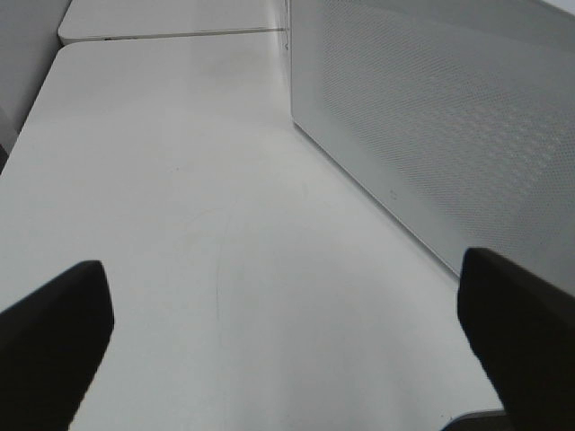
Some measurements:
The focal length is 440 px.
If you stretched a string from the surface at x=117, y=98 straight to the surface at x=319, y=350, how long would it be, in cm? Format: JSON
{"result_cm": 43.4}
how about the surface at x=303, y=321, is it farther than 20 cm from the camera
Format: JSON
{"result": true}
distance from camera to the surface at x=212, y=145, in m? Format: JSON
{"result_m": 0.530}
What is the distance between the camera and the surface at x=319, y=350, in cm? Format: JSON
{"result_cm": 36.1}
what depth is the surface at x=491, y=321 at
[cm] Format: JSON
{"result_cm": 10.7}
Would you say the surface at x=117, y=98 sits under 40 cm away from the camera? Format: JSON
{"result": false}
